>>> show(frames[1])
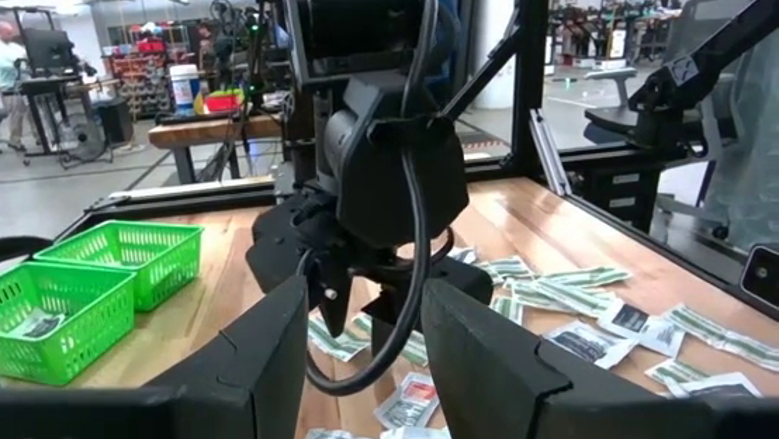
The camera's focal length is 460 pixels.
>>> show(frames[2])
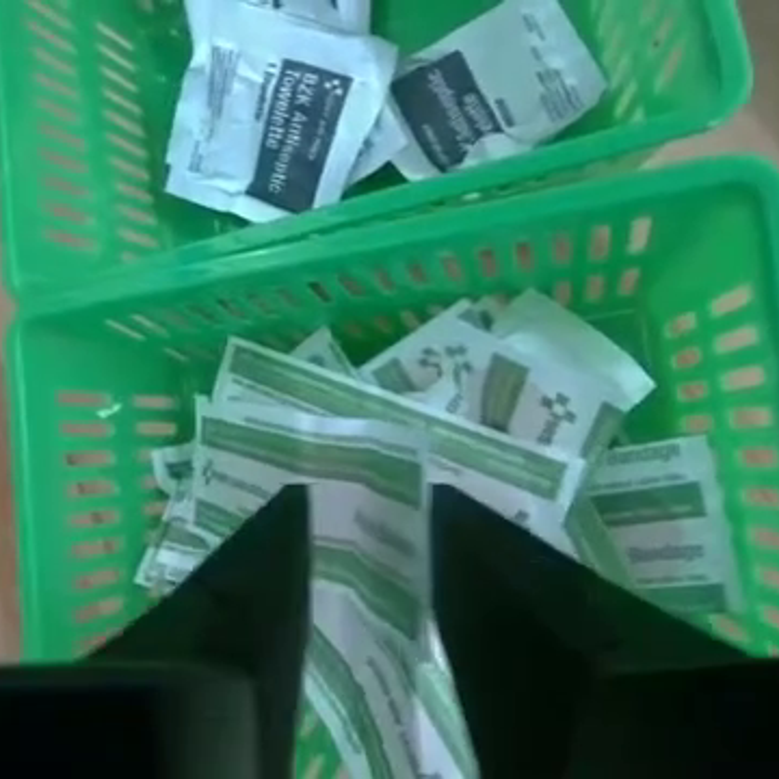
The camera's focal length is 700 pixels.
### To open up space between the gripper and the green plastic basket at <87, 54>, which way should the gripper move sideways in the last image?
right

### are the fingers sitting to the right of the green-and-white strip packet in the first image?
No.

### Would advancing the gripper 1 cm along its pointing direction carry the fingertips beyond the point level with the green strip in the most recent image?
No.

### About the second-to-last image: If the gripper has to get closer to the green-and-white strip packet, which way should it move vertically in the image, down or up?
down

